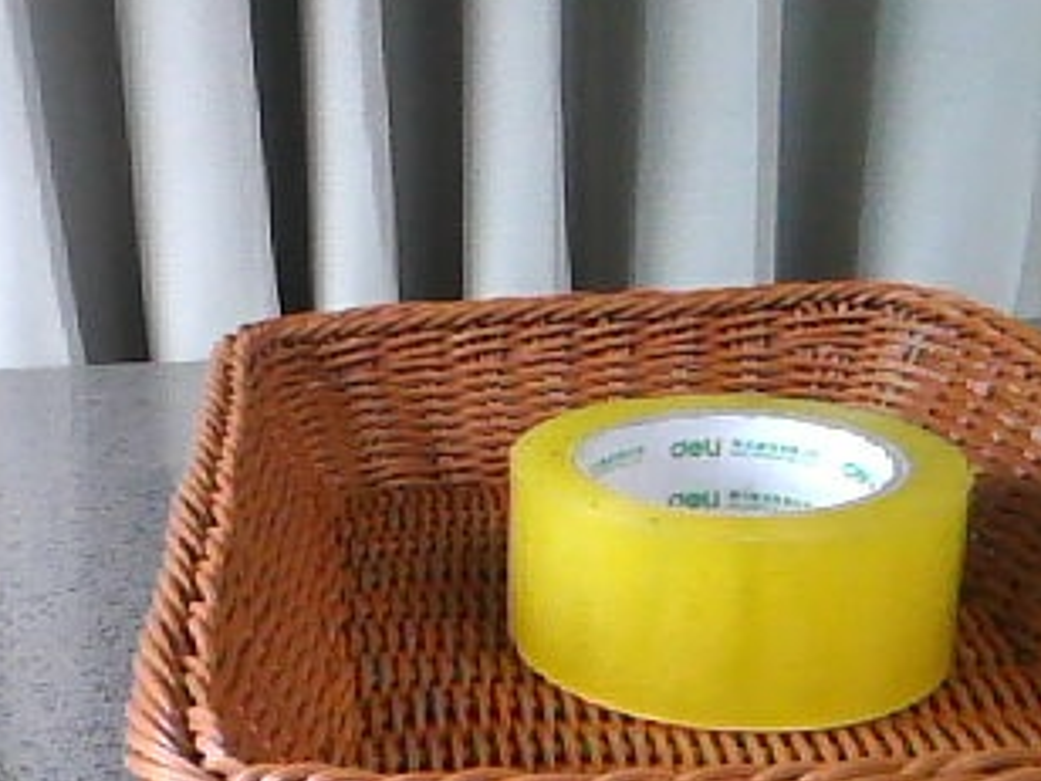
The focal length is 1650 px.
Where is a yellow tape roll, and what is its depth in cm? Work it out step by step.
Location: (731, 559)
Edges: (512, 562), (958, 562)
Size in the image = 958 − 512 = 446 px
Actual size ≈ 10.5 cm
Depth = focal length × actual size ÷ size in the image = 1650 × 10.5 ÷ 446 = 38.8 cm
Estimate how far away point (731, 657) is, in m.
0.380
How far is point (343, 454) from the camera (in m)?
0.549
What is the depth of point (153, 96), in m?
0.744
